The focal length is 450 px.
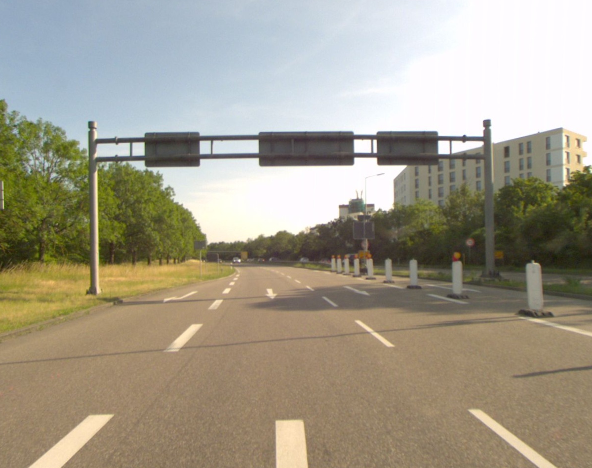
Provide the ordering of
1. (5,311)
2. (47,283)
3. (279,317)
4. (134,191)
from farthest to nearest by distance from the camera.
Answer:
1. (134,191)
2. (47,283)
3. (5,311)
4. (279,317)

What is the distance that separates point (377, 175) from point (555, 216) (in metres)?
14.7

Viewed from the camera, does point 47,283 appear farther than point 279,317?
Yes

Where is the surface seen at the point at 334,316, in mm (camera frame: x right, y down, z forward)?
(972, 2197, 11822)

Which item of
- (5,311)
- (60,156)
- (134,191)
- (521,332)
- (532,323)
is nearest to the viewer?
(521,332)

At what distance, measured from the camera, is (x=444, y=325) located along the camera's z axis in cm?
1006

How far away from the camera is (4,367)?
277 inches

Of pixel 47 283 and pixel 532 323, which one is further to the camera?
pixel 47 283

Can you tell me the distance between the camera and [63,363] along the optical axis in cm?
727

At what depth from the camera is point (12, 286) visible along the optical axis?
18.8 metres

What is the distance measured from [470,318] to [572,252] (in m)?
29.0

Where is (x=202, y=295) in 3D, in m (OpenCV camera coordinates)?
(-4.07, 2.68, 19.00)

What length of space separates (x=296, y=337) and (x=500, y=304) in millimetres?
7730

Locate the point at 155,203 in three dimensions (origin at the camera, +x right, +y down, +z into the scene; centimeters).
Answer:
(-1530, -324, 4802)

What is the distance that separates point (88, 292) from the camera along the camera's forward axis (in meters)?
20.4

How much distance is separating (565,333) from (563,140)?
278 feet

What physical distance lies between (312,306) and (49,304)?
958 centimetres

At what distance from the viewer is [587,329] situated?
30.3ft

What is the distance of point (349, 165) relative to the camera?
20210 mm

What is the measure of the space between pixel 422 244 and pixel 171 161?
47.0 meters

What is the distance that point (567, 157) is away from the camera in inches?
3176

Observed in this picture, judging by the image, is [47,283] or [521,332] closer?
[521,332]

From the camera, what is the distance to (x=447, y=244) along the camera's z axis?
5080 centimetres
